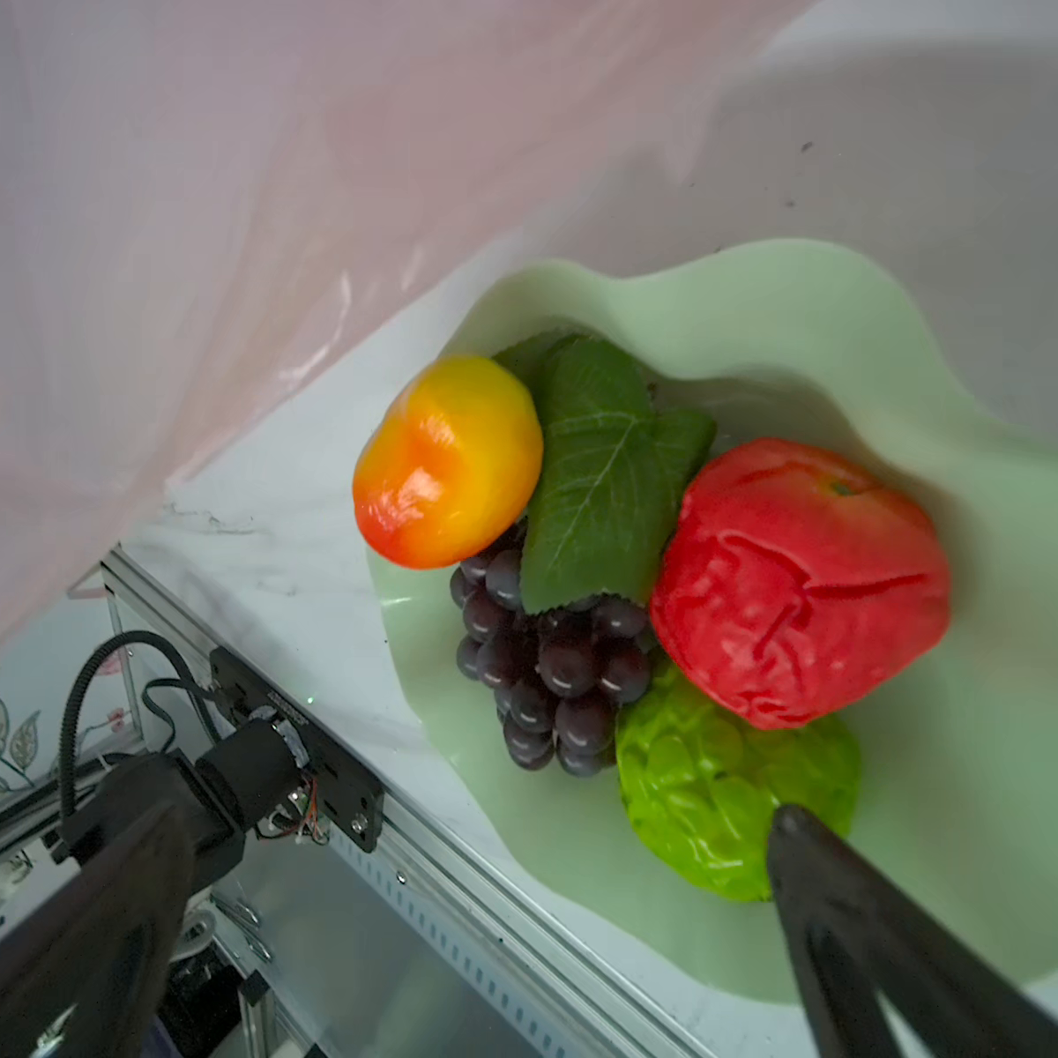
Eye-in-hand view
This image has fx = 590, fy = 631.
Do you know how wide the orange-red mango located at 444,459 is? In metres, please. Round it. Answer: 0.05m
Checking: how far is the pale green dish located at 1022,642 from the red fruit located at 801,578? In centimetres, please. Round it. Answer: 5cm
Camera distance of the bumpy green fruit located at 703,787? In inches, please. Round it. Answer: 7in
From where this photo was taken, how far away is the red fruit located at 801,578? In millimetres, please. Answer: 142mm
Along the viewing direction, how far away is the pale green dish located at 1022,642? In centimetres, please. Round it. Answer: 14cm
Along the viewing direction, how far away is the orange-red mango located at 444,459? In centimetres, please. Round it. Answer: 16cm
